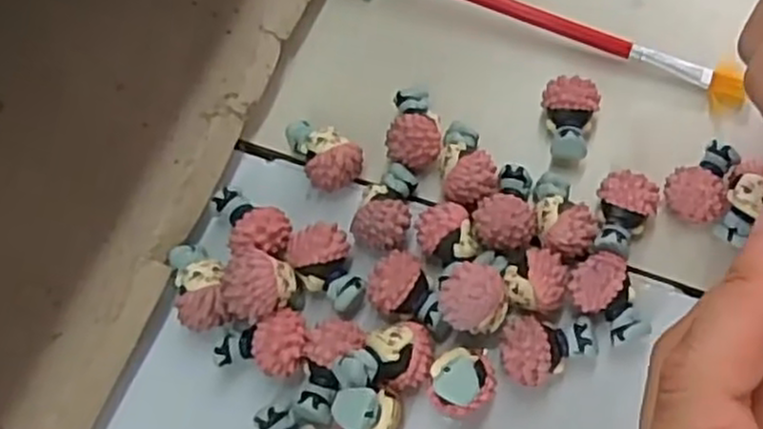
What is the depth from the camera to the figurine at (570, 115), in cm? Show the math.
Opposite edges: (577, 75), (556, 163)
Real span across the line of sight ≈ 3.1 cm
Span in the image = √((577 - 556)² + (163 - 75)²) = 90 px
Focal length ≈ 750 px
Distance from the camera = focal length · real span / span in the image = 750 · 3.1 / 90 = 25.8 cm
